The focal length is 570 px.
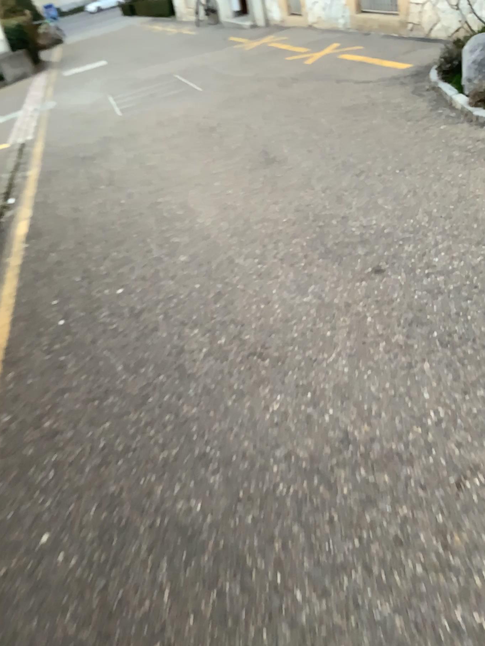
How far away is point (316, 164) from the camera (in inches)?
161

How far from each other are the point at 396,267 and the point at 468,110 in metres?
2.25

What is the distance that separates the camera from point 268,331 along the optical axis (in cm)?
241

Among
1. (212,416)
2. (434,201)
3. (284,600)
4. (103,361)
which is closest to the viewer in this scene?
(284,600)

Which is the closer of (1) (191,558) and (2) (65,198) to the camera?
(1) (191,558)

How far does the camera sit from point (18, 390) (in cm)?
251

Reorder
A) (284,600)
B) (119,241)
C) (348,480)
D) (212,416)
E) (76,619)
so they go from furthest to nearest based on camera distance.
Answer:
(119,241) > (212,416) > (348,480) > (76,619) > (284,600)

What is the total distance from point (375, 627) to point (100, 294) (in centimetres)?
228

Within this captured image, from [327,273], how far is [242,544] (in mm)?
1463

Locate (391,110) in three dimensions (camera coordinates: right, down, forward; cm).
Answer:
(127, -181, 484)

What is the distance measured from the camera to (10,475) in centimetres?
203

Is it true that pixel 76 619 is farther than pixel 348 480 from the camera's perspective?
No

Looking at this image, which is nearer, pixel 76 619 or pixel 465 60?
pixel 76 619

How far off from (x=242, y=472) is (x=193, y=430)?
0.96 feet

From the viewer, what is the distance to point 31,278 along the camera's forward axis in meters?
3.59

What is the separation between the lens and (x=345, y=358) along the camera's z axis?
214cm

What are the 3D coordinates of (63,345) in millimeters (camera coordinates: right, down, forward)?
(-867, 107, 2757)

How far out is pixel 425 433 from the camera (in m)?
1.74

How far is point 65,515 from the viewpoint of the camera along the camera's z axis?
1820 millimetres

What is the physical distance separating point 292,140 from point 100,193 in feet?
5.43

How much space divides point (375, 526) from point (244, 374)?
840 mm

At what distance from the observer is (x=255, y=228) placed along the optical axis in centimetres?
335

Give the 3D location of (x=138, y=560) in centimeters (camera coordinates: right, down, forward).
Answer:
(-29, 67, 161)
